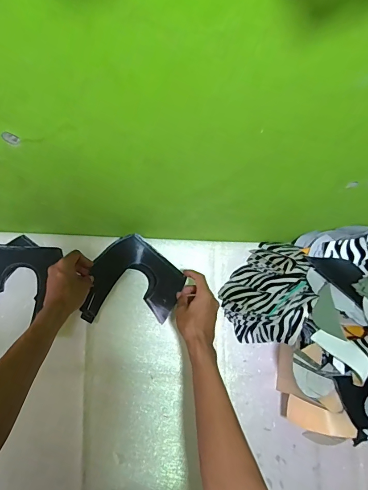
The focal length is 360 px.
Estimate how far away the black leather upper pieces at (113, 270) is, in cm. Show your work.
Endpoints: (93, 279), (186, 279)
Real size ~ 18.3 cm
Size in pixels = 186 - 93 = 93 px
Depth = focal length * real size / size in pixels = 360 * 18.3 / 93 = 70.8 cm
